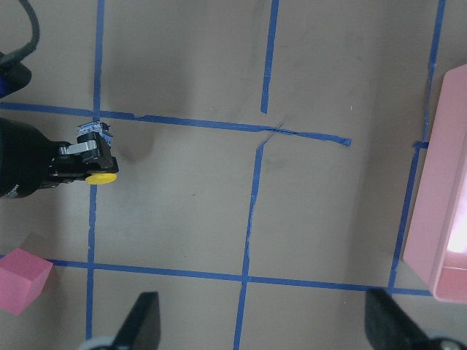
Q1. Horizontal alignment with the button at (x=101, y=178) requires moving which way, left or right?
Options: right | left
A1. left

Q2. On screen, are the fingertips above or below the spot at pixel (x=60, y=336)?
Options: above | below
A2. above

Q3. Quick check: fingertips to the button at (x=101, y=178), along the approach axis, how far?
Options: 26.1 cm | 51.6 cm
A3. 26.1 cm

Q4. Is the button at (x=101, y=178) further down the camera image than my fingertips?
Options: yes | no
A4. no

